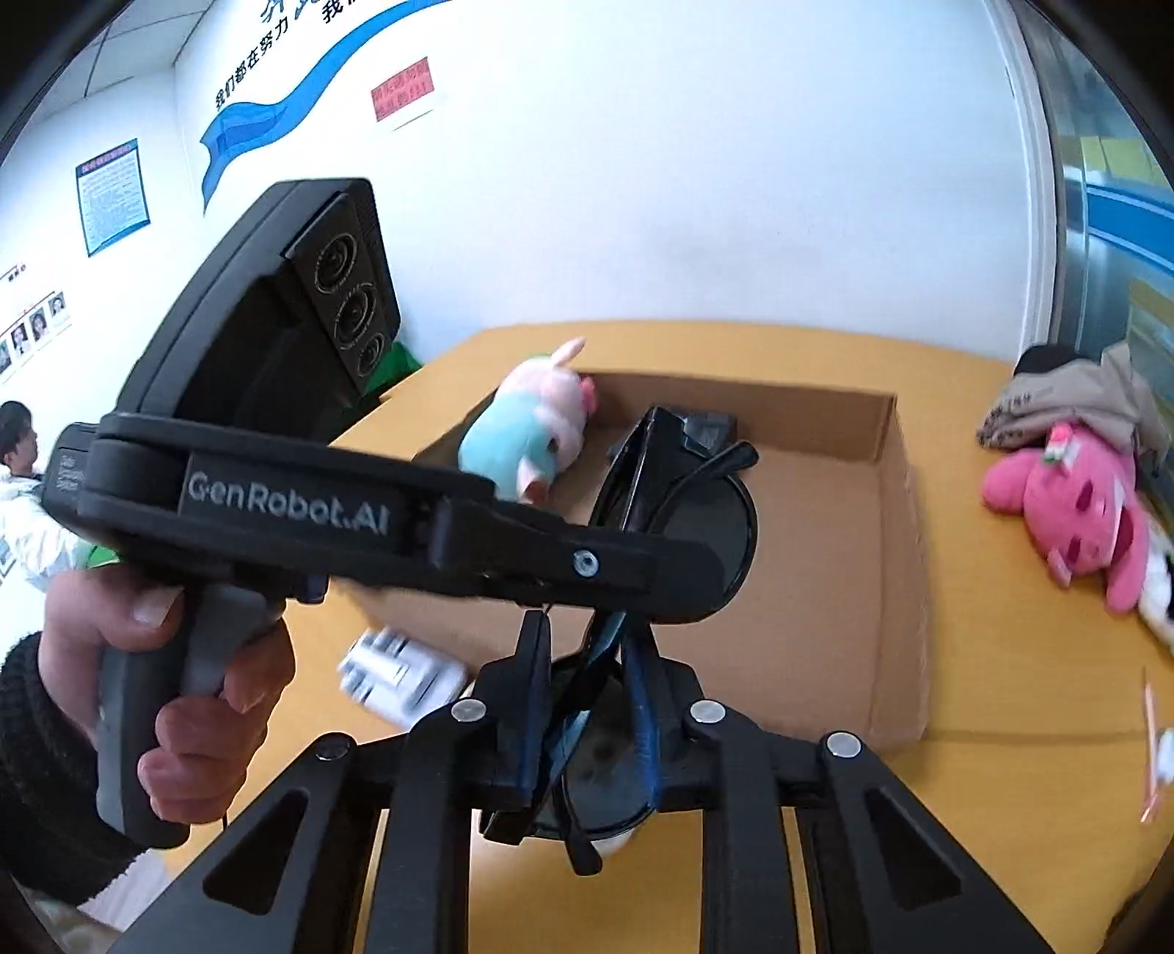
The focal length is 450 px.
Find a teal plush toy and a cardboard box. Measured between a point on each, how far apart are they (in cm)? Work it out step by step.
Teal plush toy: at (527, 435), depth ≈ 40.9 cm
Cardboard box: at (821, 643), depth ≈ 27.8 cm
Offset in the image plane ≈ 27.4 cm
Depth offset = 40.9 - 27.8 = 13.1 cm
Distance = √(offset in the image plane² + depth offset²) = √(27.4² + 13.1²) = 30.4 cm
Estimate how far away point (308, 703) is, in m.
0.315
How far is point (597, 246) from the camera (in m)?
0.869
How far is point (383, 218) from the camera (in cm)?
100.8
